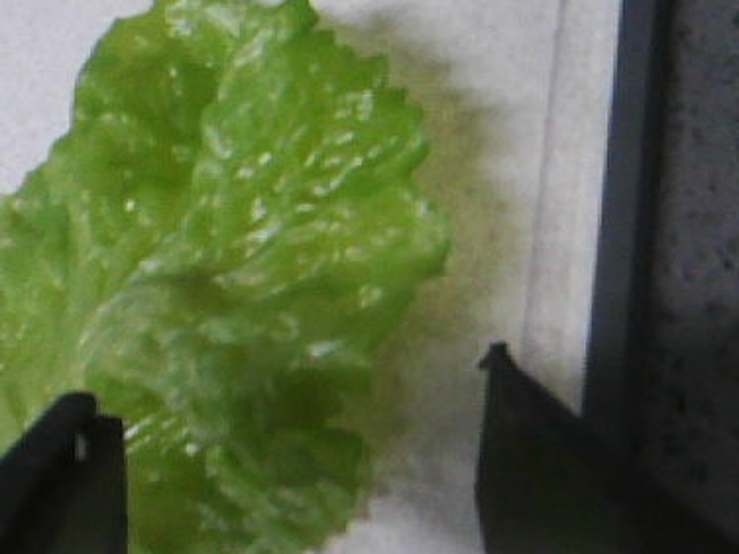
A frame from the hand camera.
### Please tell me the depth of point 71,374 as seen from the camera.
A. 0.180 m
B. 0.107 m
A.

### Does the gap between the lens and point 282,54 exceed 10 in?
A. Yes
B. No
B.

